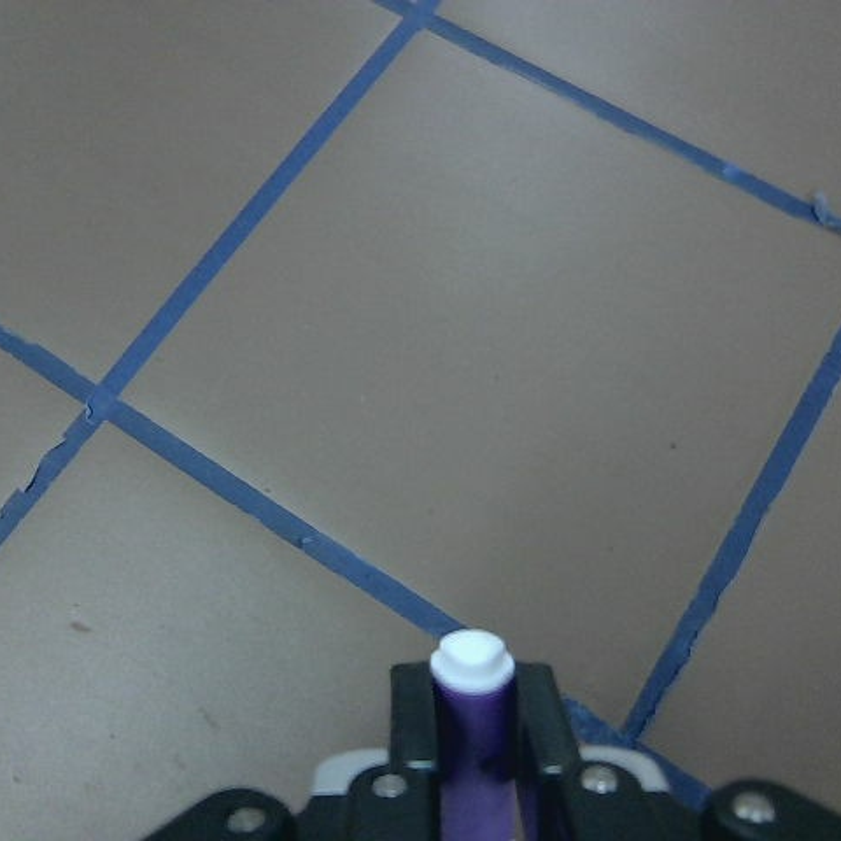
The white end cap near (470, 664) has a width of 1.5 cm.
